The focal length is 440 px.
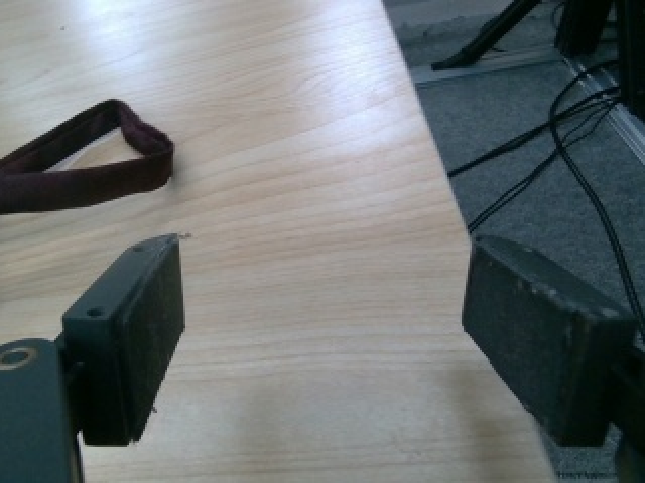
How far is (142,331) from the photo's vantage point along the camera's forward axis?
74 millimetres

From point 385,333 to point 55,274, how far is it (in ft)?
0.41

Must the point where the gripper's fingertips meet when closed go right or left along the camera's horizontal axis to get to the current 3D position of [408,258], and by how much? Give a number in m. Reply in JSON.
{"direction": "right", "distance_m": 0.028}

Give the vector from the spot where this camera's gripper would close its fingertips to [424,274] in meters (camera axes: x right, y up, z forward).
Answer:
(0.032, -0.004, 0.029)

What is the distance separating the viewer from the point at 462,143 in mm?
1132

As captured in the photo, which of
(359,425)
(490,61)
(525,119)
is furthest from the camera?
(490,61)

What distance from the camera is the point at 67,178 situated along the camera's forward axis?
0.15 metres

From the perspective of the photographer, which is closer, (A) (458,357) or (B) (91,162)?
(A) (458,357)

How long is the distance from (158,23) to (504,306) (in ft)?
0.97

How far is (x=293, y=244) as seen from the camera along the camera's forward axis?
156 mm

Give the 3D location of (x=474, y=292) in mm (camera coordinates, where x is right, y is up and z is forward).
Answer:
(32, -11, 96)

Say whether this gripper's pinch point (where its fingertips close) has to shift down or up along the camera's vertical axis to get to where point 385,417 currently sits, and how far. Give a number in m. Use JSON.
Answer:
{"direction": "down", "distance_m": 0.040}

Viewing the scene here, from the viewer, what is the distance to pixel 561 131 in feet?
3.60

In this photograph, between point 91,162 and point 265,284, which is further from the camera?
point 91,162

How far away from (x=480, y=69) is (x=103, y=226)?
133.4 centimetres

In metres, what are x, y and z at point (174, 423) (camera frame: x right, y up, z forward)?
(-0.042, -0.052, 0.122)

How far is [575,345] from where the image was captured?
71mm

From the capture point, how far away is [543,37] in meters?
1.32

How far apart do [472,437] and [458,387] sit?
0.50 inches

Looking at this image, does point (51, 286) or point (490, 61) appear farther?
point (490, 61)

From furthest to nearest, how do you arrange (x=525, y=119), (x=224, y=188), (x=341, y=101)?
1. (x=525, y=119)
2. (x=341, y=101)
3. (x=224, y=188)

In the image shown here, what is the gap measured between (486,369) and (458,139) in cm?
110.7

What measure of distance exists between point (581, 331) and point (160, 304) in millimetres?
73

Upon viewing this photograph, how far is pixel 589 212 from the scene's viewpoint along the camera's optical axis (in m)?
0.95

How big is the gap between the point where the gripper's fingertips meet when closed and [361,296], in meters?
0.03

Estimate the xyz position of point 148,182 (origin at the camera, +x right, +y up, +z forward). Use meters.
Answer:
(-0.069, 0.023, 0.168)

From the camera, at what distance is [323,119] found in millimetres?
196
